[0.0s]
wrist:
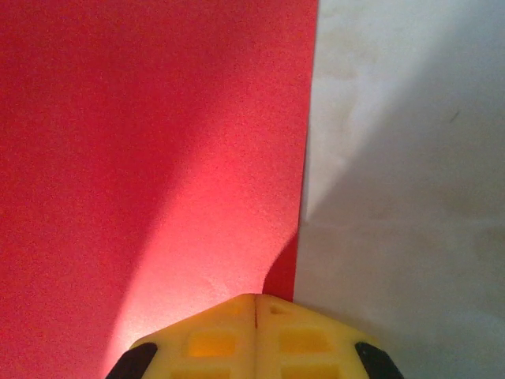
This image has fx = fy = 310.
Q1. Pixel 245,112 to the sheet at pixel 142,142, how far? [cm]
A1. 3.5 cm.

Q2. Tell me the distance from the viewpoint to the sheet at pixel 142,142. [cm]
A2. 9.0 cm.

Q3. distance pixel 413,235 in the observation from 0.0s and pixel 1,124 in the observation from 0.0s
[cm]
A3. 13.0 cm.

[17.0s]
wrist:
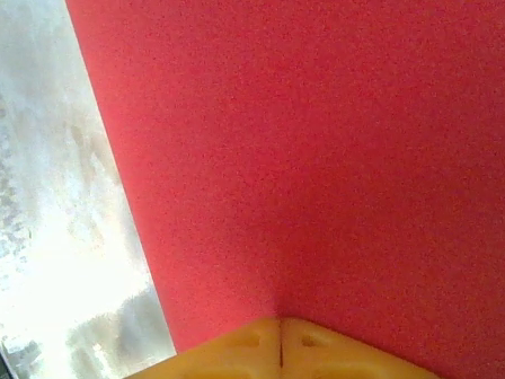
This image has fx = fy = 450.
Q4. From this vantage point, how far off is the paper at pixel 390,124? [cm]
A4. 6.4 cm.

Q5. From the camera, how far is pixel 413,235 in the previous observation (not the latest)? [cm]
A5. 6.1 cm.

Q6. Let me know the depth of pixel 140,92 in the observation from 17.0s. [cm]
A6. 11.1 cm.

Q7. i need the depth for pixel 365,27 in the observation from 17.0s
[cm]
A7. 6.2 cm.

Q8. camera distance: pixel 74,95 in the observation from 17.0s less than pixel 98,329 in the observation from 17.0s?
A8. Yes.

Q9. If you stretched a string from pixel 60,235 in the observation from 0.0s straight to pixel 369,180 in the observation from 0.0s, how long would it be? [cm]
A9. 10.4 cm.

